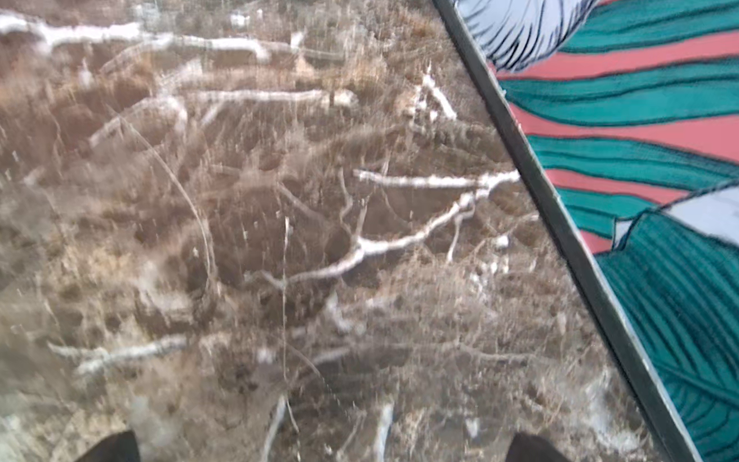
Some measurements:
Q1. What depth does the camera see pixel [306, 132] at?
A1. Around 24.2 centimeters

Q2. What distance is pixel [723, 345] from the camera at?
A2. Around 26.1 centimeters

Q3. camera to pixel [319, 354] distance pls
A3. Around 19.1 centimeters

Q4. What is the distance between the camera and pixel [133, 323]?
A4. Around 16.9 centimeters

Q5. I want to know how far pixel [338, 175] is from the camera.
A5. Around 23.6 centimeters

